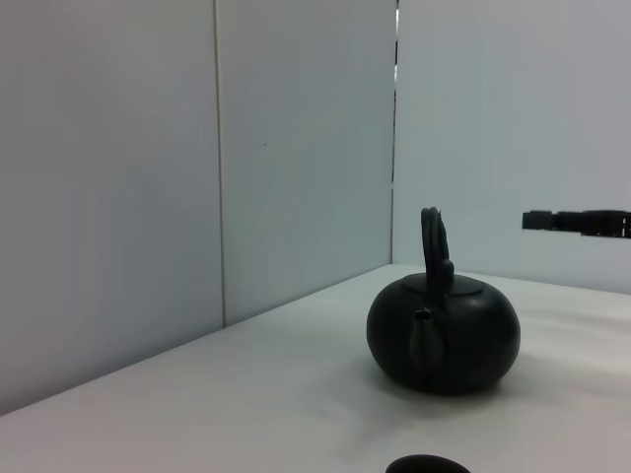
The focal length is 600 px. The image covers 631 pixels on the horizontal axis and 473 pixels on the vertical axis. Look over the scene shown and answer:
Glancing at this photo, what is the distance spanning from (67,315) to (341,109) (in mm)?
476

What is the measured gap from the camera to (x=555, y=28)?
2.712ft

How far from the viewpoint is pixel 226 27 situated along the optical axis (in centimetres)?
65.4

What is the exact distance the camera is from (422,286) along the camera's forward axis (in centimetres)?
51.8

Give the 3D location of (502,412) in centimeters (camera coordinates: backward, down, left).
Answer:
(-48.7, 14.0, -15.6)

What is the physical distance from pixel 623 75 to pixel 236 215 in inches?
21.09

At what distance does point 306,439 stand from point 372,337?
11.6cm

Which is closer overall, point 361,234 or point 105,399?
point 105,399

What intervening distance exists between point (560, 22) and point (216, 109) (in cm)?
49.6

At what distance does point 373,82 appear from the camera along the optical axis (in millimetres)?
911

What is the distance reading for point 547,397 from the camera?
20.18 inches

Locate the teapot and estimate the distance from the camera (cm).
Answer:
(444,336), 47.9 cm

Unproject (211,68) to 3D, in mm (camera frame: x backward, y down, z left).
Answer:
(-643, -182, 104)

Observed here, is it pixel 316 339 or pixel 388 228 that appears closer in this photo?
pixel 316 339

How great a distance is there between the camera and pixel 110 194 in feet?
1.843

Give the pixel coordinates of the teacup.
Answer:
(426, 463)

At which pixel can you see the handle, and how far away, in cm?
(434, 247), 49.0 cm

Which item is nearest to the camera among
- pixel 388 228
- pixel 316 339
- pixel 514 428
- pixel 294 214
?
pixel 514 428

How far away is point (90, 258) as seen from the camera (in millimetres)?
552

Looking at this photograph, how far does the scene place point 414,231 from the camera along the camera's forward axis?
992 millimetres
